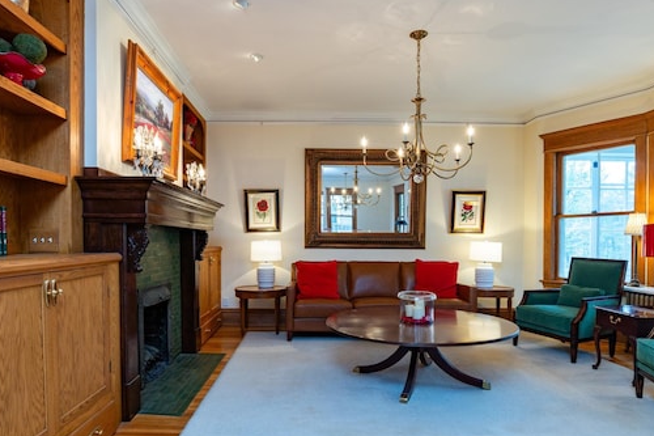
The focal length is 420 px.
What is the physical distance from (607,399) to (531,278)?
2682mm

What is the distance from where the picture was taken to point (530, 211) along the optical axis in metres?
5.64

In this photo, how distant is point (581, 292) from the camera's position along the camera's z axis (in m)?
4.43

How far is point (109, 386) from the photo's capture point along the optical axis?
2.39 meters

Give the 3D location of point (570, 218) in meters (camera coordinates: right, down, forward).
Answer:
(3.03, 0.00, 5.29)

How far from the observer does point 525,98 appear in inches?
201

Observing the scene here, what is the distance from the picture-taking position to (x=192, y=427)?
2500 mm

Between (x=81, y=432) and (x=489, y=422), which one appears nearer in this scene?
(x=81, y=432)

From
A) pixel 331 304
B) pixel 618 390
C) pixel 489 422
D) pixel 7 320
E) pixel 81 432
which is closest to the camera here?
pixel 7 320

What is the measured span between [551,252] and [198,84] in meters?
4.72

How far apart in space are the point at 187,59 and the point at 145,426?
3.09m

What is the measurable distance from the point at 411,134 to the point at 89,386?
4.62 metres

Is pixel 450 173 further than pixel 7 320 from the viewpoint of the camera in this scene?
Yes

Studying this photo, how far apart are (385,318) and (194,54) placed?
2904mm

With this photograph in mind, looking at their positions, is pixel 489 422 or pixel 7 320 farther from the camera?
pixel 489 422

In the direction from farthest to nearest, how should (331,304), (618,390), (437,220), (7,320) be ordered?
1. (437,220)
2. (331,304)
3. (618,390)
4. (7,320)

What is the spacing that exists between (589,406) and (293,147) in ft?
13.8

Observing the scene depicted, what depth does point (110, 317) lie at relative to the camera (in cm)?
240

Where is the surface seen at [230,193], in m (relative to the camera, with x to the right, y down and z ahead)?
(-1.29, -0.33, 5.57)

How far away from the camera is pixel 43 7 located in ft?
7.81

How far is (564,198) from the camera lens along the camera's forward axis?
538 cm

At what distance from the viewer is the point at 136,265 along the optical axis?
2.57 m

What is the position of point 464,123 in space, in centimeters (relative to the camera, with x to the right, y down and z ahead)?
(186, -127, 574)
